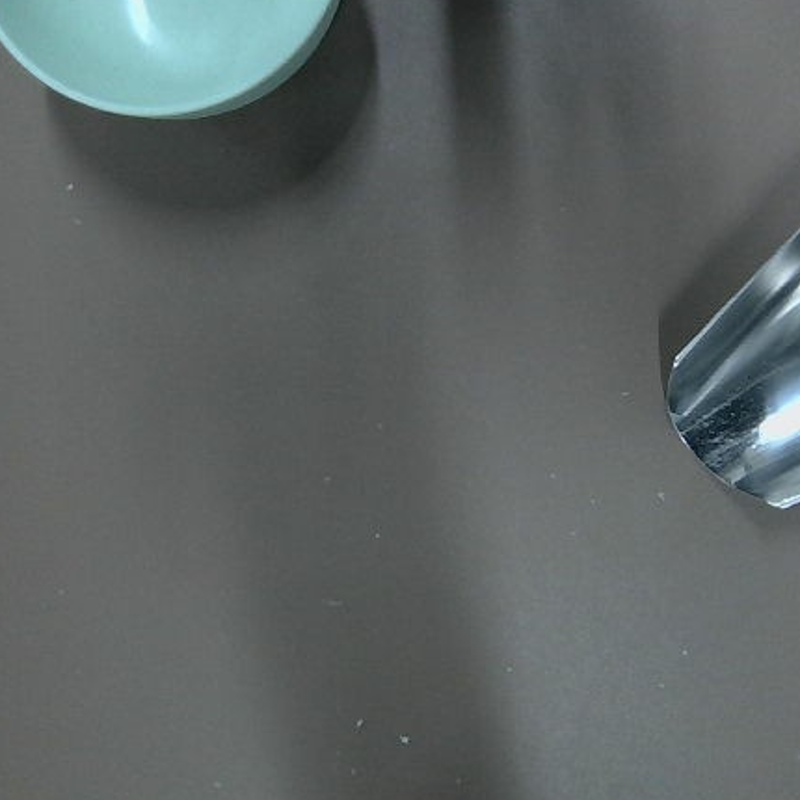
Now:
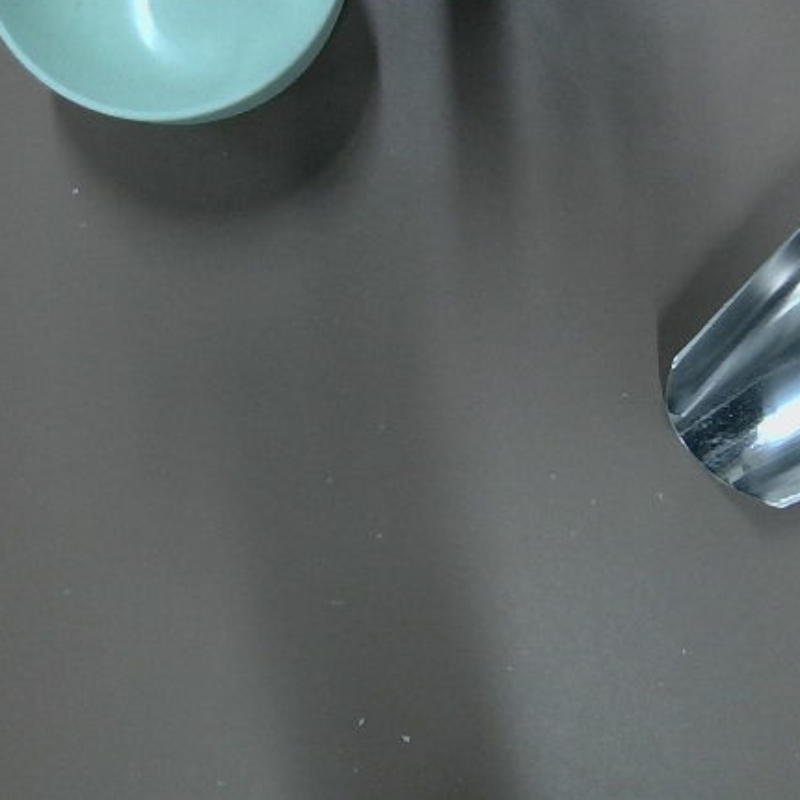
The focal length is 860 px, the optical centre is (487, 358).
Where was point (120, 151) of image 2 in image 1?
[114, 147]
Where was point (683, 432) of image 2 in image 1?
[685, 431]
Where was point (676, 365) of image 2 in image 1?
[677, 364]
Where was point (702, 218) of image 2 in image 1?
[704, 215]
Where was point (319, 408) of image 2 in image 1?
[316, 407]
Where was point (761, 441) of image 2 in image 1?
[763, 441]
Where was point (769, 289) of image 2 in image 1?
[771, 288]
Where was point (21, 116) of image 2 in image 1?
[15, 111]
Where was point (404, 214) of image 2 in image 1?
[403, 211]
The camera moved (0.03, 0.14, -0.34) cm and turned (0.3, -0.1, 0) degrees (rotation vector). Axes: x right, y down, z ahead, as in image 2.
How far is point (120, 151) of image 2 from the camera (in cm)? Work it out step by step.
Same point in image 1: (114, 147)
Lens distortion: small
Corrected for the turn = (114, 147) rotated by (-0.3, 0.1, 0) degrees = (116, 152)
Parallax in x = 116 − 120 = -4 px, too small to triangulate
Depth ≈ 35.0 cm
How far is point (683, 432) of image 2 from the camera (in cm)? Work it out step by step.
Same point in image 1: (685, 431)
Lens distortion: small
Corrected for the turn = (685, 431) rotated by (-0.3, 0.1, 0) degrees = (687, 436)
Parallax in x = 687 − 683 = 4 px, too small to triangulate
Depth ≈ 33.3 cm
